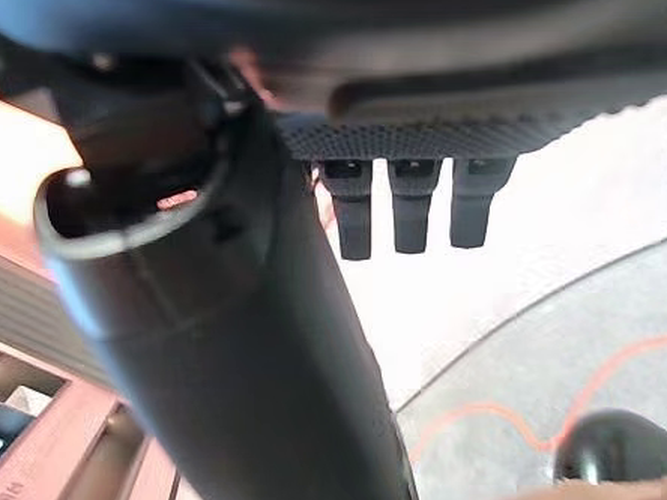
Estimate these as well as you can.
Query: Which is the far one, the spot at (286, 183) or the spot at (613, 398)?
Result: The spot at (613, 398).
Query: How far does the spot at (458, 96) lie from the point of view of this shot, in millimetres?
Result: 59 millimeters.
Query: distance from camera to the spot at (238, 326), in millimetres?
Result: 66 millimeters.
